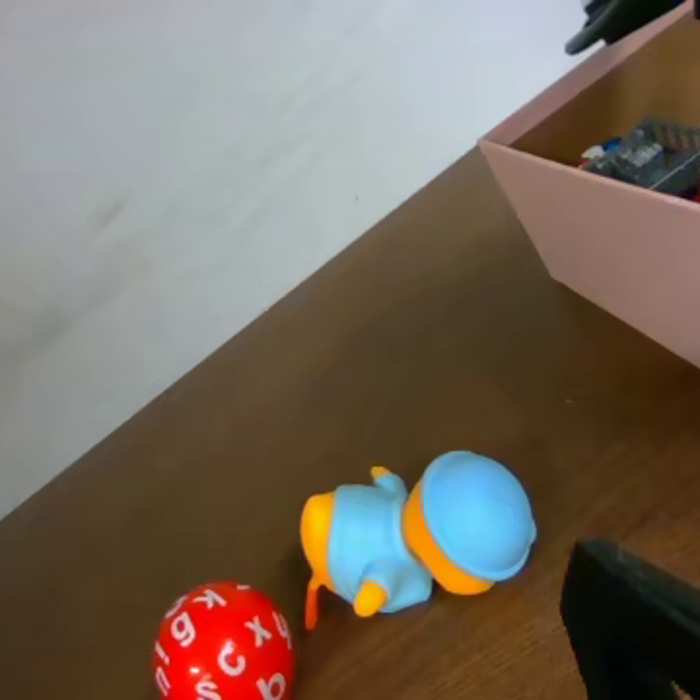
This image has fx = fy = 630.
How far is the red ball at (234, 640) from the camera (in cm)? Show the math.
Real size ≈ 5.8 cm
Opposite edges: (158, 640), (290, 640)
Size in pixels = 290 - 158 = 132 px
Depth = focal length × real size / size in pixels = 630 × 5.8 / 132 = 27.7 cm
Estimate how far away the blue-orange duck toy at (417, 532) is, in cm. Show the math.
Real size ≈ 10.1 cm
Opposite edges: (306, 556), (529, 508)
Size in pixels = √((529 - 306)² + (556 - 508)²) = 228 px
Depth = focal length × real size / size in pixels = 630 × 10.1 / 228 = 27.9 cm
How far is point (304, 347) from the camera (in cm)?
53.1
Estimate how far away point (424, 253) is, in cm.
51.9
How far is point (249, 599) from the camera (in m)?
0.28
